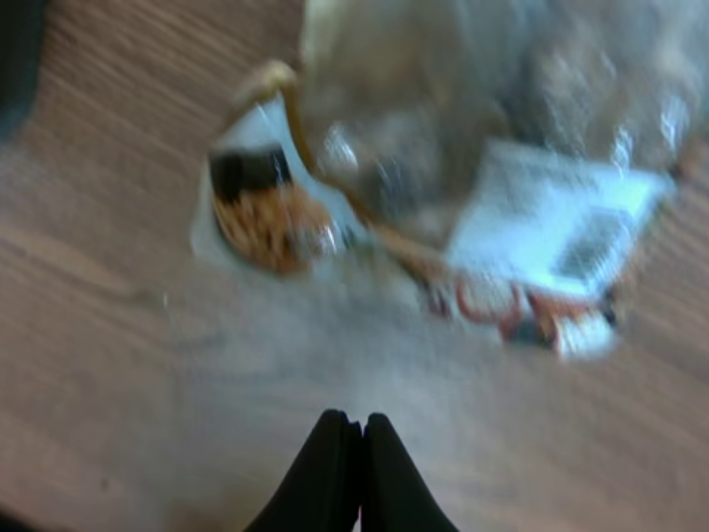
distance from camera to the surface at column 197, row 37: 162 mm.
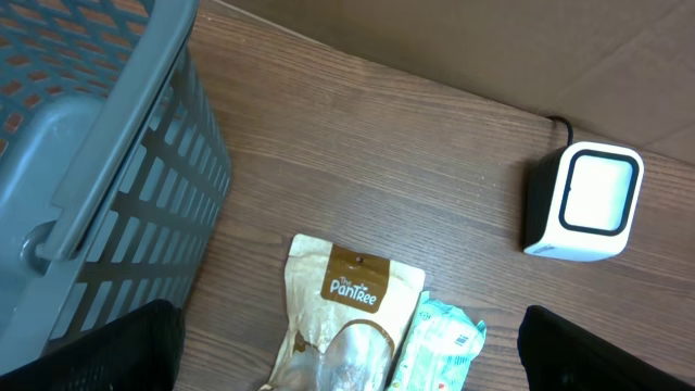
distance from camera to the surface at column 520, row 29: 353 mm.
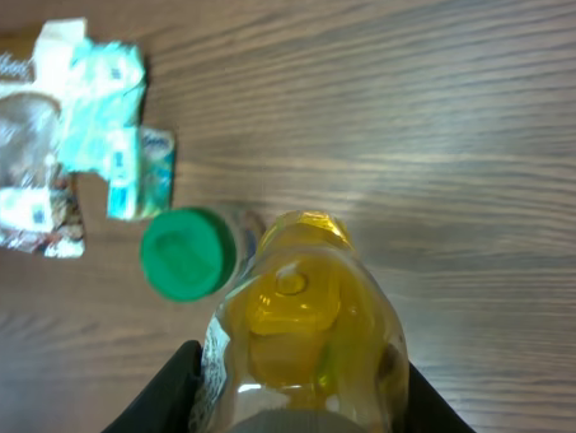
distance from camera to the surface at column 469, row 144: 302 mm.
